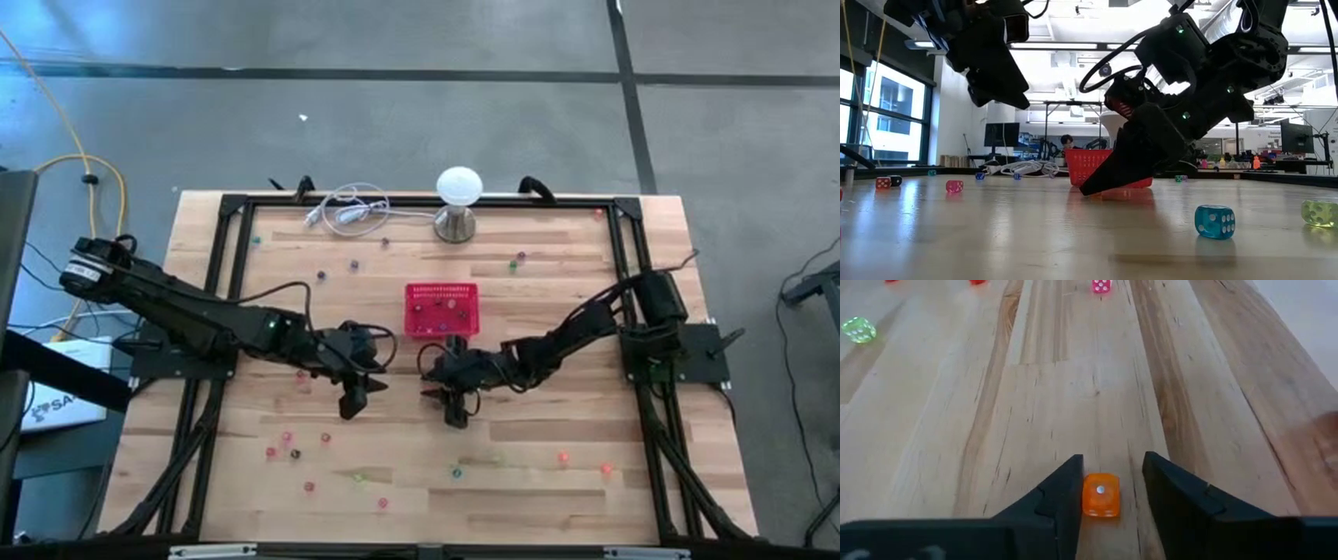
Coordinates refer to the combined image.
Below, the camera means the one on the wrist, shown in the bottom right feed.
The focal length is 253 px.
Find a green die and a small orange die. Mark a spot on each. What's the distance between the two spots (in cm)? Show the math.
Green die: pixel (858, 329), depth ≈ 18.7 cm
Small orange die: pixel (1100, 495), depth ≈ 9.6 cm
Offset in the image plane ≈ 20.4 cm
Depth offset = 18.7 − 9.6 = 9.1 cm
Straight-line distance = √(offset in the image plane² + depth offset²) = √(20.4² + 9.1²) = 22.3 cm
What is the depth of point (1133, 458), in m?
0.117
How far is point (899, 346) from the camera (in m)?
0.185
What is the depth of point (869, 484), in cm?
12.5
